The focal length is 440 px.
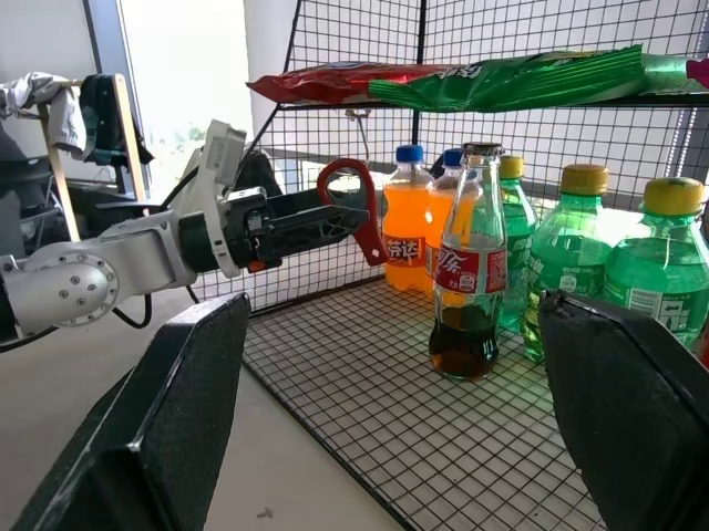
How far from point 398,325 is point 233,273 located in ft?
0.543

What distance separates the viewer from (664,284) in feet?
0.869

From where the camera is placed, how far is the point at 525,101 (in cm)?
18.6

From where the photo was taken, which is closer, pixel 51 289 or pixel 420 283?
pixel 51 289

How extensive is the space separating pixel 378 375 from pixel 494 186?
16.8 centimetres

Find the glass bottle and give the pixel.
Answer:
(465, 262)

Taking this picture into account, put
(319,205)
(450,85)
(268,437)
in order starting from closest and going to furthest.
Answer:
1. (450,85)
2. (268,437)
3. (319,205)

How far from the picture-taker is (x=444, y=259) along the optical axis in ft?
1.051

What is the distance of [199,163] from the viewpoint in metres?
0.339

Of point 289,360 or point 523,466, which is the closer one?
point 523,466

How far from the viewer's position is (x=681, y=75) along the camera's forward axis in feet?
0.482

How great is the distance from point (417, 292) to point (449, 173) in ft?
0.446

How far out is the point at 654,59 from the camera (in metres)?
0.152

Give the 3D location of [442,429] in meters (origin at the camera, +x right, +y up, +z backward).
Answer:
(0.061, -0.109, -0.287)

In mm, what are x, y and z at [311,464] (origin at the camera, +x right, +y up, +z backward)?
(-23, -123, -266)

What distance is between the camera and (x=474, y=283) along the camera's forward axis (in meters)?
0.312

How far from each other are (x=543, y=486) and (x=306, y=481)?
0.134m

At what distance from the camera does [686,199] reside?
255 millimetres
